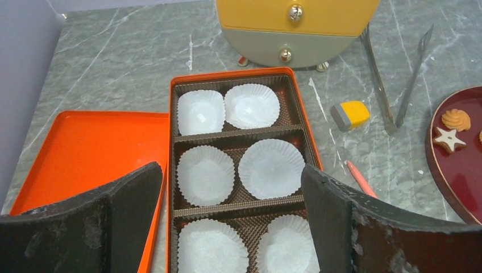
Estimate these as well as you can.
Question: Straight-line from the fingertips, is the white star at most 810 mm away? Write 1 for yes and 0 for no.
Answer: 1

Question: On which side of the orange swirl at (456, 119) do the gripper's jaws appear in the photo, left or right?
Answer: left

